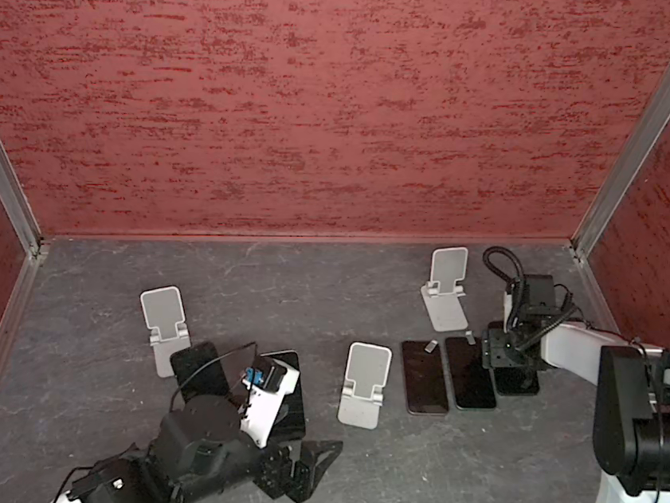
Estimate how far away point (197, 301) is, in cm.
113.0
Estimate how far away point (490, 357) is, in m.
0.964
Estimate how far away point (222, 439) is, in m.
0.529
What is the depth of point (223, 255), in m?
1.212
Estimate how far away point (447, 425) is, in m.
0.970
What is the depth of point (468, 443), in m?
0.951
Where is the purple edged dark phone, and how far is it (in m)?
(425, 384), 1.008 m
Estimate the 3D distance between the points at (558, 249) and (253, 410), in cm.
89.5
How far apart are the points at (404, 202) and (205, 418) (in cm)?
78.2
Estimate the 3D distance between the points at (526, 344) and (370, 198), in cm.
49.3
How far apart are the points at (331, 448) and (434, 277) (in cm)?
51.6
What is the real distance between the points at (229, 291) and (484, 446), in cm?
54.7
